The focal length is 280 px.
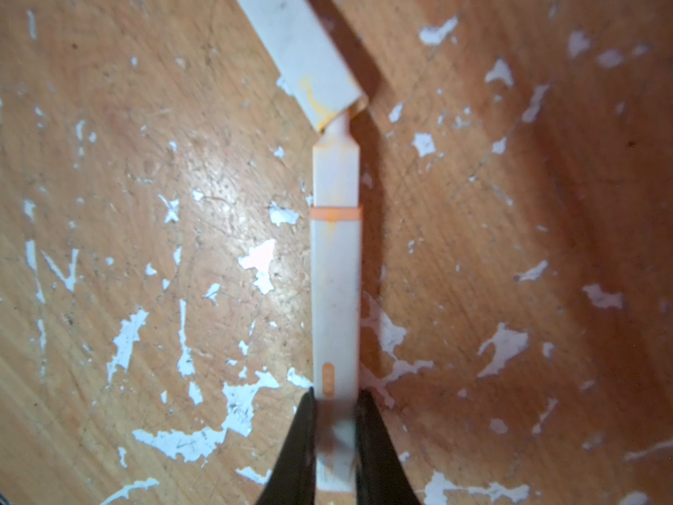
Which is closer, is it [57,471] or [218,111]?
[218,111]

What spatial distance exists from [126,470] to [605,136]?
206 mm

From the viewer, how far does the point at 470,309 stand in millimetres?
86

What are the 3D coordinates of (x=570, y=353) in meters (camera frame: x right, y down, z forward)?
(0.070, 0.028, 0.086)

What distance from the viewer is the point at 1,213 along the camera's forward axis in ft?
0.324

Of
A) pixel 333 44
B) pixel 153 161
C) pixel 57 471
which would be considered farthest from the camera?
pixel 57 471

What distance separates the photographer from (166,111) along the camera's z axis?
0.267 ft

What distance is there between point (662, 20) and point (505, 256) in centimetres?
5.8

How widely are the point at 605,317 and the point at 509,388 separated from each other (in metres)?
0.033

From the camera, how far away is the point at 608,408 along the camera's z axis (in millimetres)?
89

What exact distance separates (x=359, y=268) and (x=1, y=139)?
12.3 centimetres

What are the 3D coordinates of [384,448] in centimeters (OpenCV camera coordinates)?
(1.2, 4.4, 7.0)

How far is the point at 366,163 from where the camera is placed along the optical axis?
0.078 metres

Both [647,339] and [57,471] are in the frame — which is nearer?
[647,339]

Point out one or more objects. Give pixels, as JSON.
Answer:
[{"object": "orange band", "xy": [336, 214]}]

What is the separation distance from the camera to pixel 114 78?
0.081m

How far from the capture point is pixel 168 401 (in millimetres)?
112

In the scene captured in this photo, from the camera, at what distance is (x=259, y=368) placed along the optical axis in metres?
0.102
